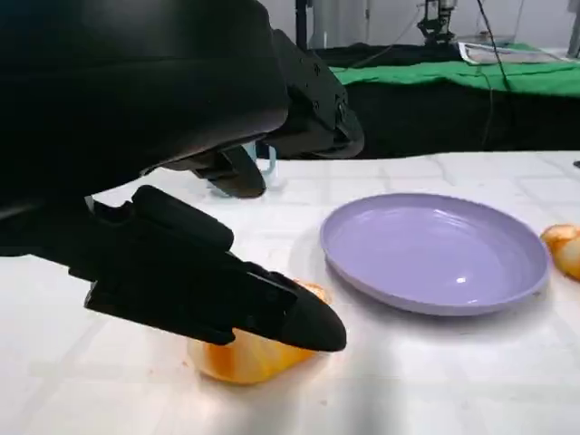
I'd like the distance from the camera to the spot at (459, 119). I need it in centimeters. Roughly 84.1 centimeters from the viewpoint.
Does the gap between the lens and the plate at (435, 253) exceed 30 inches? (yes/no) no
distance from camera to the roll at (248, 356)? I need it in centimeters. 21.7 centimeters from the camera.
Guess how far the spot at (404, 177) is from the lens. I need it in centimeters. I'd estimate 52.2 centimeters.
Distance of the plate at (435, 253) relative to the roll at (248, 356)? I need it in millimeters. It's about 211 millimeters.
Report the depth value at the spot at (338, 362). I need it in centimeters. Looks like 24.0 centimeters.
